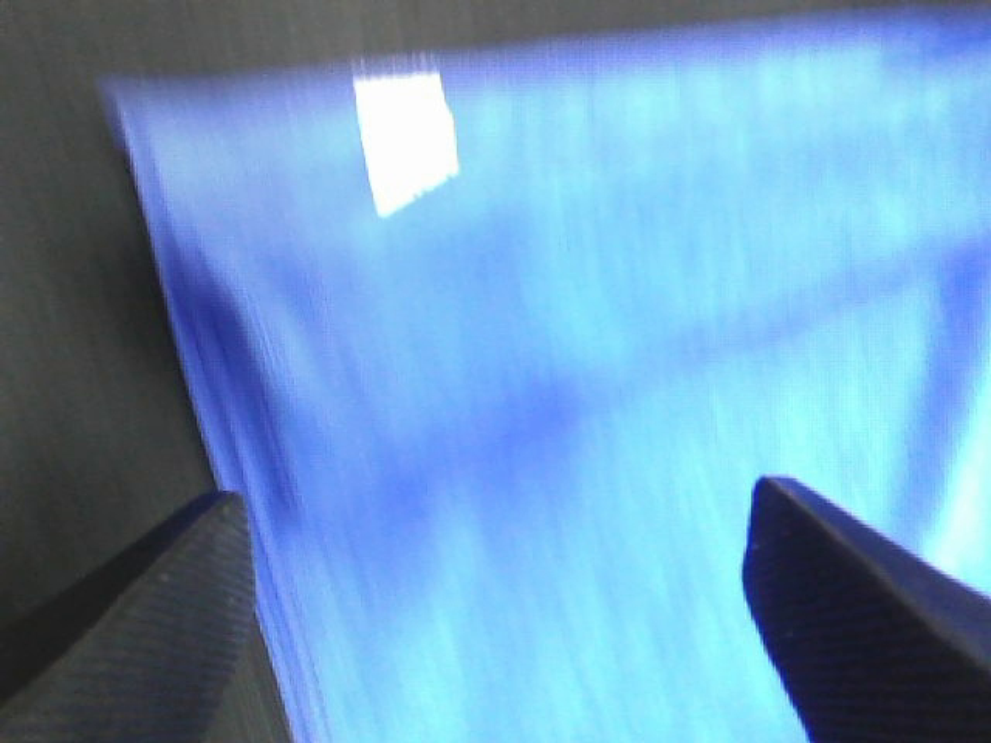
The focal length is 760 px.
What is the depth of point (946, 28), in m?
0.306
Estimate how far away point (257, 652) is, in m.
0.178
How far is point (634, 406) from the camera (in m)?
0.227
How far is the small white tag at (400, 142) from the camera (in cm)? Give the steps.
Actual span ≈ 2.7 cm
Edges: (362, 148), (454, 134)
Apparent span = √((454 - 362)² + (148 - 134)²) = 93 px
Depth = focal length × actual span / apparent span = 760 × 2.7 / 93 = 22.1 cm
